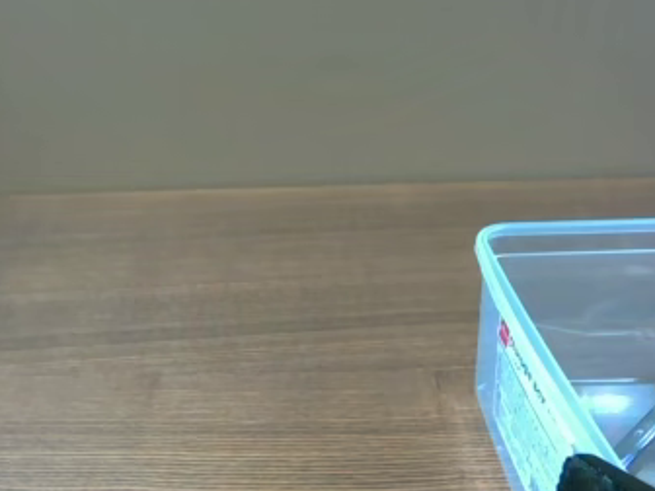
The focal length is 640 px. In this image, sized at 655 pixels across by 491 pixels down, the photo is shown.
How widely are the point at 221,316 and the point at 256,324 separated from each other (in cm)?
2.6

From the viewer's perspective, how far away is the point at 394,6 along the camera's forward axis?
0.56m

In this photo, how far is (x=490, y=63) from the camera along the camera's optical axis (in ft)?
1.94

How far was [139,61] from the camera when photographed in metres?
0.57

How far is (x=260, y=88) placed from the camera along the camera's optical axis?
58.7 cm

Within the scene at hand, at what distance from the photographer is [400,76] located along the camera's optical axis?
0.59 meters

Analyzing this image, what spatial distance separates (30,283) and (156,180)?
0.628 feet

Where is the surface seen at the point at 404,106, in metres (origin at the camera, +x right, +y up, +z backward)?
(0.070, 0.130, -0.606)

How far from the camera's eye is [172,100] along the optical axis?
586mm

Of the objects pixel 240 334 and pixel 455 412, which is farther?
pixel 240 334

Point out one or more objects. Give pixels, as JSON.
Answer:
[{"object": "label", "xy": [523, 394]}]

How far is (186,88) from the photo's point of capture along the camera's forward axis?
0.58 metres

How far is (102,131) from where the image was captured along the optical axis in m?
0.59

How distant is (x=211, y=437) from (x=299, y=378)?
67 millimetres

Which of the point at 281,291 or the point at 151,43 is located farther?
the point at 151,43

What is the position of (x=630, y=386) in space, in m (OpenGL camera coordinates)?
(0.170, -0.080, -0.373)

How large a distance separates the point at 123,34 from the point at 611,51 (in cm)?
43.7

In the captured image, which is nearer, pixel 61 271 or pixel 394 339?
pixel 394 339
